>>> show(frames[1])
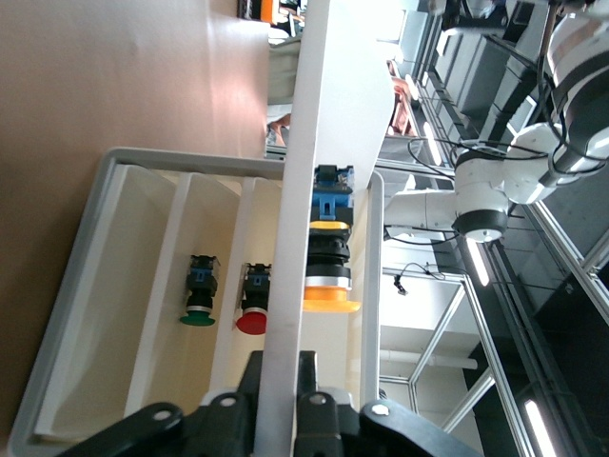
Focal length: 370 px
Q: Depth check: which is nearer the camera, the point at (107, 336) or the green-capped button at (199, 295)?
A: I'd say the point at (107, 336).
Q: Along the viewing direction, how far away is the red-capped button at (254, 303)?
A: 0.405 m.
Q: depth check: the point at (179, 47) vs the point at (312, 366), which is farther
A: The point at (179, 47) is deeper.
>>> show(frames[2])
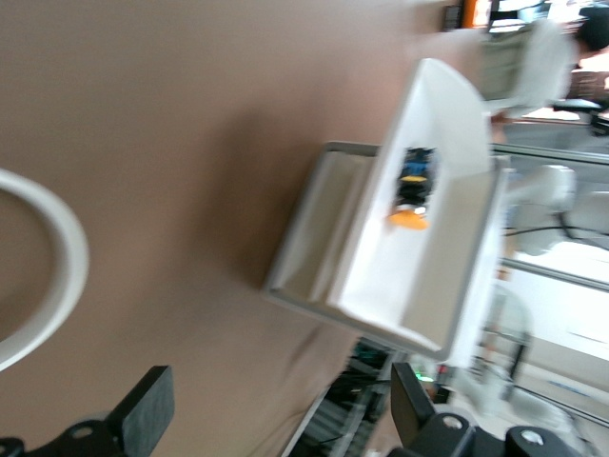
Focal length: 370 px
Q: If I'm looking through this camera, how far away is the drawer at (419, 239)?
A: Approximately 0.483 m.
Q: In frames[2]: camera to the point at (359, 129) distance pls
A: Around 0.725 m.
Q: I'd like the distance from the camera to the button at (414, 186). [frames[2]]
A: Roughly 0.386 m.
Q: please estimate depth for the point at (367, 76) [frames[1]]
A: 0.223 m, roughly.
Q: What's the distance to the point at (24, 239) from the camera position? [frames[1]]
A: Roughly 0.288 m from the viewpoint.
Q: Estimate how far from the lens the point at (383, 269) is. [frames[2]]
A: Approximately 0.410 m.
